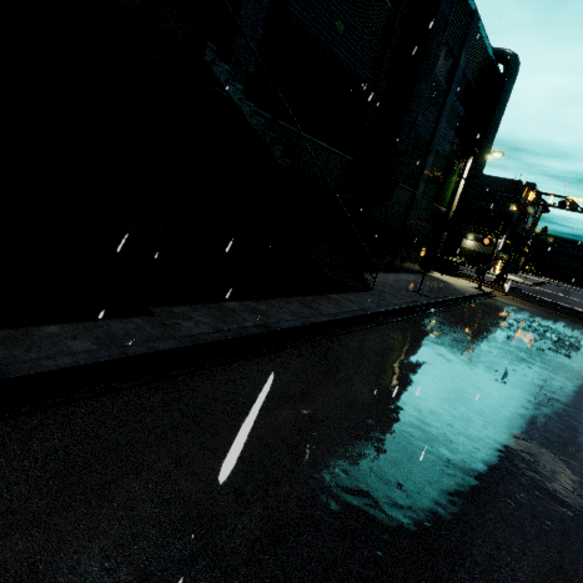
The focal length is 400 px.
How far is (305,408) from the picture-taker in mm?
6269

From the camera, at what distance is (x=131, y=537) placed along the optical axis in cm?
339

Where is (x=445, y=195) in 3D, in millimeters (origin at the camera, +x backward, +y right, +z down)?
(-28416, 10842, -6825)

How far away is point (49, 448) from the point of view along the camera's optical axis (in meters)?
4.04

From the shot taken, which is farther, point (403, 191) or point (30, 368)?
point (403, 191)

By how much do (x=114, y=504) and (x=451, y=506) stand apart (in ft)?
12.6

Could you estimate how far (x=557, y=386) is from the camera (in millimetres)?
11384

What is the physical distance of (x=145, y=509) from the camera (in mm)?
3685

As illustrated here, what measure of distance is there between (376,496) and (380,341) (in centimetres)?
634

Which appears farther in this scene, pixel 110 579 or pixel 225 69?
pixel 225 69

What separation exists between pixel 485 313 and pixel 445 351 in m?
10.4

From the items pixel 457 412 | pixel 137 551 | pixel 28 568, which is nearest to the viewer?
pixel 28 568

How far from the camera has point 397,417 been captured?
686 cm

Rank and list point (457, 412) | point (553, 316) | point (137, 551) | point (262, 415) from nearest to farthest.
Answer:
point (137, 551) < point (262, 415) < point (457, 412) < point (553, 316)

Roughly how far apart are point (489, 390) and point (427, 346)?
2.39 meters

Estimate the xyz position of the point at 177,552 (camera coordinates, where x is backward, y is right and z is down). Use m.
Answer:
(-3.38, -0.95, 2.17)

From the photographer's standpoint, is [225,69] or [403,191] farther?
[403,191]

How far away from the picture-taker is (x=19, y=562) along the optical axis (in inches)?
116

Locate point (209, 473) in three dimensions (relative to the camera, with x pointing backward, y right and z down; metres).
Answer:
(-4.35, -0.89, 1.96)

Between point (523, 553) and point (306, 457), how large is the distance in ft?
8.37

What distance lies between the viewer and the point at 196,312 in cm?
829

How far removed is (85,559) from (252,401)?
3.14m

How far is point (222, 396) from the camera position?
5.94 m
